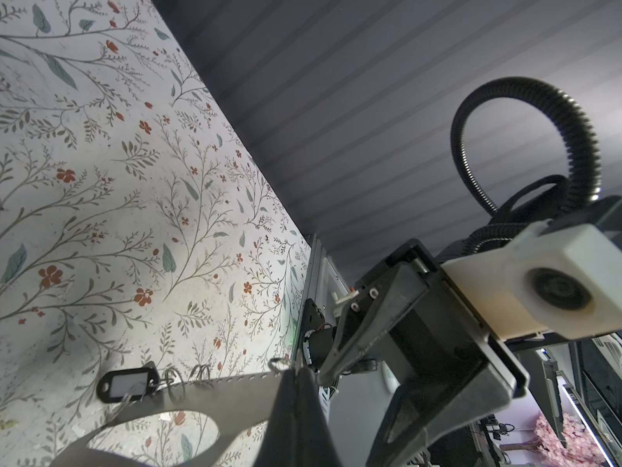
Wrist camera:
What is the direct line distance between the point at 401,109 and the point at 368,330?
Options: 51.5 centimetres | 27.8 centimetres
51.5 centimetres
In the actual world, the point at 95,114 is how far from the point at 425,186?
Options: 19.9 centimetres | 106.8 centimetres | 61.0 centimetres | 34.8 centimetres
61.0 centimetres
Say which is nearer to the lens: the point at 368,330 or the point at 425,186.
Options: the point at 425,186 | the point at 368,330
the point at 368,330
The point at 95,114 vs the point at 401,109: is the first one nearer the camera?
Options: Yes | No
Yes
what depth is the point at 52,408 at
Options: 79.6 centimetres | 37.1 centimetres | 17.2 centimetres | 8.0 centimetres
17.2 centimetres
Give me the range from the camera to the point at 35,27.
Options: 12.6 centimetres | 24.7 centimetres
24.7 centimetres
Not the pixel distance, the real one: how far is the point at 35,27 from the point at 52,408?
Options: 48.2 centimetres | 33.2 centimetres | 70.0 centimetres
33.2 centimetres
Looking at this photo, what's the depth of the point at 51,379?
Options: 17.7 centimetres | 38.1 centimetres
17.7 centimetres
